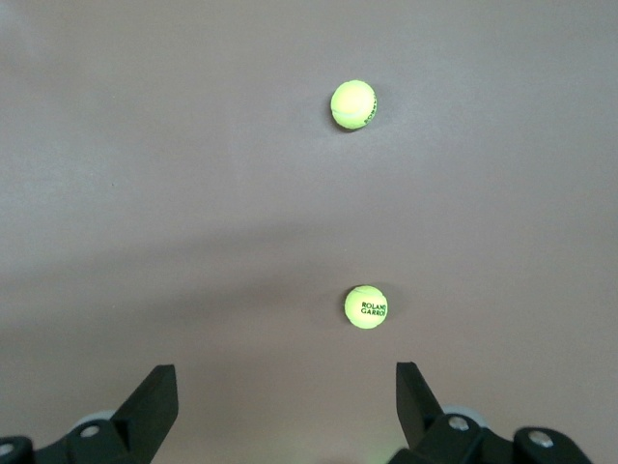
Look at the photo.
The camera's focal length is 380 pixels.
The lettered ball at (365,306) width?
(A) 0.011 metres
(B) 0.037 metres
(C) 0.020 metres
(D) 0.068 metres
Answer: D
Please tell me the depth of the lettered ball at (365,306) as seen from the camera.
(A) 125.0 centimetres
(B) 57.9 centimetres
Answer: B
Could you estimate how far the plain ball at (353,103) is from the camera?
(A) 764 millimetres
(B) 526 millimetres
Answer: B
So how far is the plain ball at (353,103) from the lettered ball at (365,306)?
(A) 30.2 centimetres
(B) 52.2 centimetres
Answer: A
